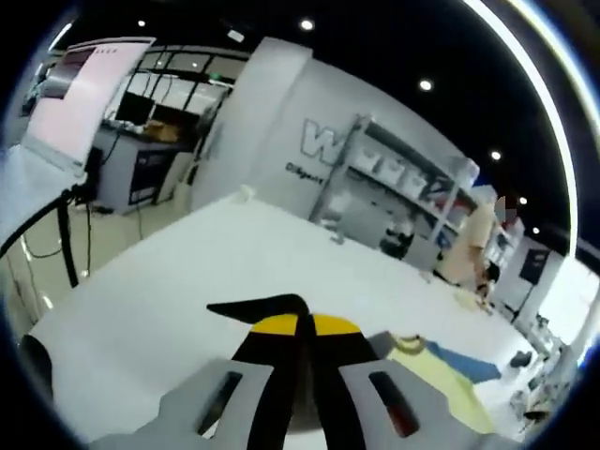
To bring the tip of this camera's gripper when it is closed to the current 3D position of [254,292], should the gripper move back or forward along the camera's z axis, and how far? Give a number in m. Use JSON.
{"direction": "forward", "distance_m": 0.240}

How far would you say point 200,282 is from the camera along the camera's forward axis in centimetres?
31.3

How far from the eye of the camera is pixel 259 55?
184.3cm

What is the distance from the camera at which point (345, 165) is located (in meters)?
2.00

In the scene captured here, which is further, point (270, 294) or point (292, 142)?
point (292, 142)

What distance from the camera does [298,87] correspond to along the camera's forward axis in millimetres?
2234

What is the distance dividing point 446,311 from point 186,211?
2664 mm

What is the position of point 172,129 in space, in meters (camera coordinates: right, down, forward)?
(-1.342, -0.972, 1.543)

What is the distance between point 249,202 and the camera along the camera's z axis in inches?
35.65

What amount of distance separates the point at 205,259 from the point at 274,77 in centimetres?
247.6

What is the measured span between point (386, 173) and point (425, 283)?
59.39 inches

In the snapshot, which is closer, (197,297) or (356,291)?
(197,297)

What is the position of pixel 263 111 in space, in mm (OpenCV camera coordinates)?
(-488, -1372, 2094)

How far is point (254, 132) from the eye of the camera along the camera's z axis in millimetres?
2169

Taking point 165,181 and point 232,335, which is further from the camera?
point 165,181

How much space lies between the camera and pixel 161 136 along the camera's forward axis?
141.7 cm

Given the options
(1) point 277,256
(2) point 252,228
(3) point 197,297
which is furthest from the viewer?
(2) point 252,228

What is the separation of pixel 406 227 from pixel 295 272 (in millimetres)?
2335

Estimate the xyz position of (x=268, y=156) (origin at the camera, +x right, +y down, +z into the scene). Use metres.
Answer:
(-0.472, -0.909, 2.499)

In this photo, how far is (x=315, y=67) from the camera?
7.044 feet

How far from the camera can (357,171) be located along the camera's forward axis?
8.344ft

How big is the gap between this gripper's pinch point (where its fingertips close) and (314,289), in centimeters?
35.8

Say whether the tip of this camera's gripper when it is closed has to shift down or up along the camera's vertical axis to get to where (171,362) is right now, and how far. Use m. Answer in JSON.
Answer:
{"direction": "down", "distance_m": 0.114}

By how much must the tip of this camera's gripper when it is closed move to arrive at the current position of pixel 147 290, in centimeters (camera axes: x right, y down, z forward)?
(-24.3, 5.1, 10.4)

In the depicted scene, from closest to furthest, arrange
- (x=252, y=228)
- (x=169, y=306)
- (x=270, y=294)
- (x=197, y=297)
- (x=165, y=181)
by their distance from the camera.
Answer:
(x=169, y=306) < (x=197, y=297) < (x=270, y=294) < (x=252, y=228) < (x=165, y=181)

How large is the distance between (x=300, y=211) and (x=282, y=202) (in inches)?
10.66

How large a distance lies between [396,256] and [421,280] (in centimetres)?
143.7
